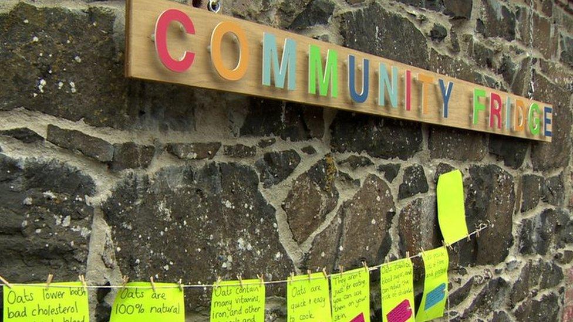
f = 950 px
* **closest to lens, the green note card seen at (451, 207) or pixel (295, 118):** Pixel (295, 118)
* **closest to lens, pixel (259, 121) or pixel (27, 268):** Pixel (27, 268)
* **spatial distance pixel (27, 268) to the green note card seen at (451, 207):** 4.0ft
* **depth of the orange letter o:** 5.5ft
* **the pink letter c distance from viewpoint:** 5.3ft
